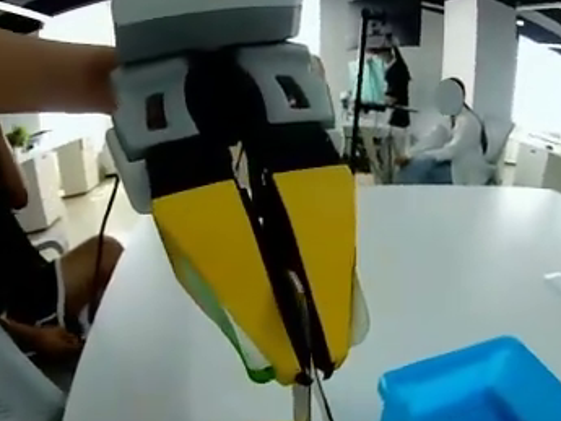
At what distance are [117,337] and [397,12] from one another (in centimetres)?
191.3

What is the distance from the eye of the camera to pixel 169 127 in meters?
0.098

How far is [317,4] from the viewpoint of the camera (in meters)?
3.815

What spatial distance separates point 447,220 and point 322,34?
156.00 inches

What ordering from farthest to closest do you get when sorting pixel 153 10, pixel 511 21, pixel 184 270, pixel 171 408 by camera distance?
pixel 511 21
pixel 171 408
pixel 153 10
pixel 184 270

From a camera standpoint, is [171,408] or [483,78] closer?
[171,408]

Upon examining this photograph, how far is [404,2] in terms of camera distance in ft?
4.990

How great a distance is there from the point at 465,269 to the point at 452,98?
6.582 feet

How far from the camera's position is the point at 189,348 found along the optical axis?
284 mm

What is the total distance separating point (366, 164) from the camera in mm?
2291

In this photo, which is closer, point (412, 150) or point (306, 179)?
point (306, 179)

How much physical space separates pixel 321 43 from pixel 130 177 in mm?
4346

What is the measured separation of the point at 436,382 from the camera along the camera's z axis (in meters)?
0.191

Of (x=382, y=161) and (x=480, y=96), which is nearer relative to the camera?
(x=382, y=161)

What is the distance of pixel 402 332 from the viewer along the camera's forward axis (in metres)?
0.293

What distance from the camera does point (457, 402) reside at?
20.2 cm

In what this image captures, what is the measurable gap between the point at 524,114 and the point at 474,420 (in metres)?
4.879

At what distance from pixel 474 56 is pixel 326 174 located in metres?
4.295

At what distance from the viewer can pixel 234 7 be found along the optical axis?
117 mm

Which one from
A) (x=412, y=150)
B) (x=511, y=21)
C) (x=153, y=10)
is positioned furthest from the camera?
(x=511, y=21)

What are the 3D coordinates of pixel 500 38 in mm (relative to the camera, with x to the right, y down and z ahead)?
(2517, -2283, 3228)

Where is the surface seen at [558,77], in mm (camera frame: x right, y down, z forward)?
(3894, -2243, 3590)

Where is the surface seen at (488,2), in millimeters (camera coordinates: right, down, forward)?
(2298, -2677, 3044)
